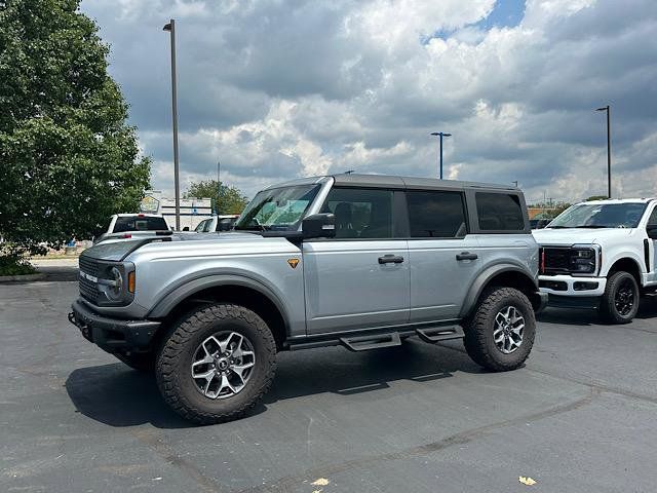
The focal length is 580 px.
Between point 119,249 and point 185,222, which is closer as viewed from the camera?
point 119,249

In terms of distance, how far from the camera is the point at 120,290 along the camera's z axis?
4.24 meters

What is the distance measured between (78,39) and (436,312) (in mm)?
15734

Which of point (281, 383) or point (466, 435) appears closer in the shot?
point (466, 435)

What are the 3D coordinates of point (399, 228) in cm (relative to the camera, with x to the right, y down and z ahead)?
(68, -17, 551)

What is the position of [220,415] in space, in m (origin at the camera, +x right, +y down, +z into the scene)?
(-0.83, 1.29, 4.40)

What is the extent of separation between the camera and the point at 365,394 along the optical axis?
5.26m

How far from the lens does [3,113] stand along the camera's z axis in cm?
1573

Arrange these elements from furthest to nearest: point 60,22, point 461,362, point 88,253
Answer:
point 60,22
point 461,362
point 88,253

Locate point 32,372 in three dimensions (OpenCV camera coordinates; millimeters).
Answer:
(-3128, 1328, 6086)

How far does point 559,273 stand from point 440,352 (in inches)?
126

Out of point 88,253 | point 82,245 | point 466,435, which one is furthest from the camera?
point 82,245

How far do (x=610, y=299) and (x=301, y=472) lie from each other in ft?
22.9

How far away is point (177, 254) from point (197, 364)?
0.84 meters

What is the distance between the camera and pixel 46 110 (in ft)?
54.2

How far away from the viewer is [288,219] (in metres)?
5.24

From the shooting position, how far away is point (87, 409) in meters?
4.84

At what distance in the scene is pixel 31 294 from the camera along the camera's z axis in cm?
1347

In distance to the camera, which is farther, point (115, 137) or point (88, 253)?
point (115, 137)

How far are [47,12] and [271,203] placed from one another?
14.5m

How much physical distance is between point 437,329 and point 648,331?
15.4 feet

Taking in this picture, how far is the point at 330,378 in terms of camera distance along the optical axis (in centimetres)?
585

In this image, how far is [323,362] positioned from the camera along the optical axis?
654cm
